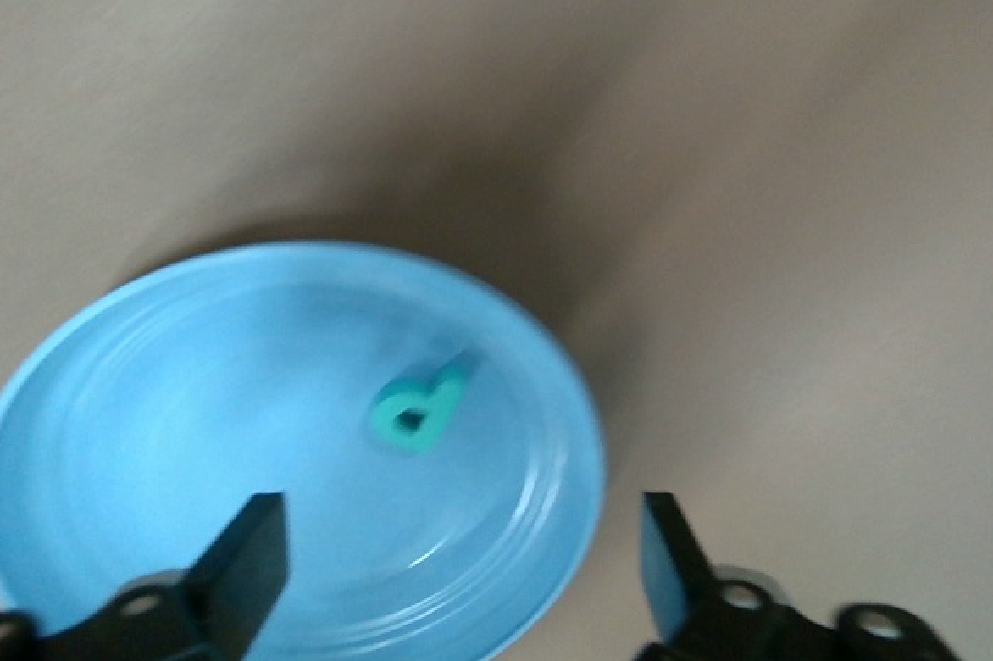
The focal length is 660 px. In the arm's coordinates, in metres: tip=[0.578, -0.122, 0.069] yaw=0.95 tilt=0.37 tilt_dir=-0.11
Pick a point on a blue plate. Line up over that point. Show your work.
Blue plate: at (95, 409)
Going straight down, the gripper lands at: (440, 373)
Gap right in the picture: about -0.108 m
Gap up in the picture: about 0.001 m
Picture right, in the arm's axes = (cos(yaw), sin(yaw)) = (cos(0.95), sin(0.95)) = (0.582, 0.813)
Picture up, in the arm's axes = (-sin(yaw), cos(yaw)) = (-0.813, 0.582)
Move = gap right * picture right + gap up * picture up = -0.108 * (0.582, 0.813) + 0.001 * (-0.813, 0.582) = (-0.064, -0.087) m
New position = tip + move = (0.578, -0.122) + (-0.064, -0.087) = (0.514, -0.209) m
Distance to move = sqrt((-0.064)^2 + (-0.087)^2) = 0.108 m
Lined up already (within 0.02 m)? 0.108 >= 0.02, so no
